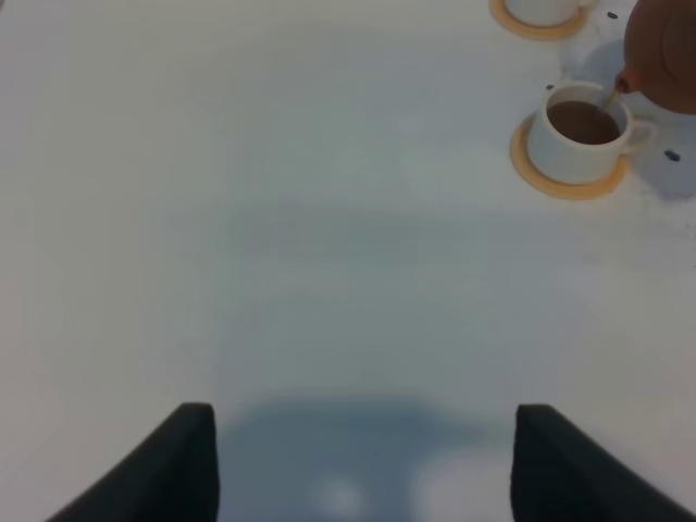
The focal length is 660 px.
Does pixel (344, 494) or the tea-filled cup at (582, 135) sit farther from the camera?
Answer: the tea-filled cup at (582, 135)
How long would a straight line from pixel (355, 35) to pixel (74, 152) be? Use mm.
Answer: about 208 mm
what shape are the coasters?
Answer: round and flat
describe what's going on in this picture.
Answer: a brown pot is pouring a dark drink into a white cup on a tan coaster, near the top right of a pale table. part of another white cup on a coaster shows at the top edge. most of the table is empty, and two dark gripper fingers poke in from the bottom.
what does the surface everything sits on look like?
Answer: it's a smooth, pale whitish-blue tabletop with soft reflections on it.
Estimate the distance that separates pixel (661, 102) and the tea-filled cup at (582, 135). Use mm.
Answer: about 45 mm
